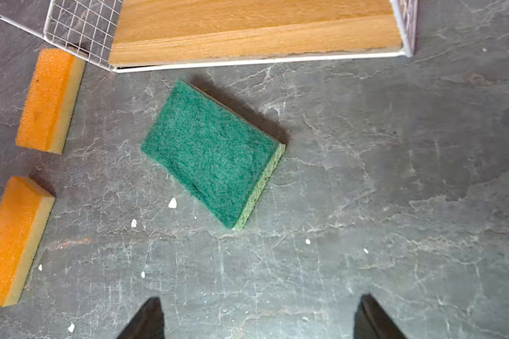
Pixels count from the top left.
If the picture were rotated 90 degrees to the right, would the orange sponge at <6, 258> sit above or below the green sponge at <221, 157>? Above
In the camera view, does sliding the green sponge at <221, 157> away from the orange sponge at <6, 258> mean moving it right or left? Right
